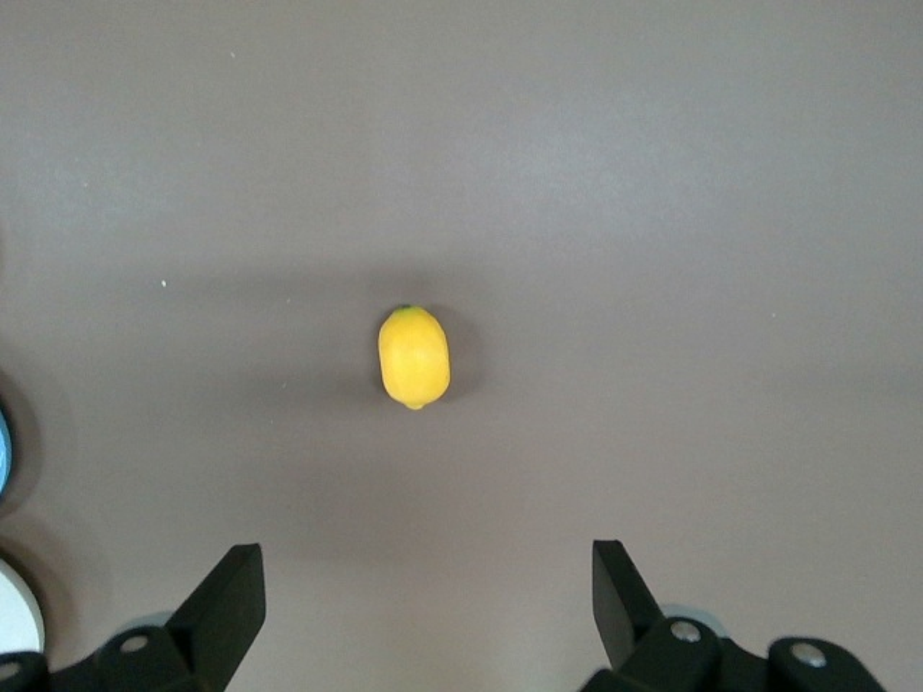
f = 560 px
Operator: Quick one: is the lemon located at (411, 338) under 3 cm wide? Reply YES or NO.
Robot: NO
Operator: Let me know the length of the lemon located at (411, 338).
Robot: Around 9.0 cm, longest side.
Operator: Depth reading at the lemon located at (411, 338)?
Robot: Somewhere near 47.1 cm.
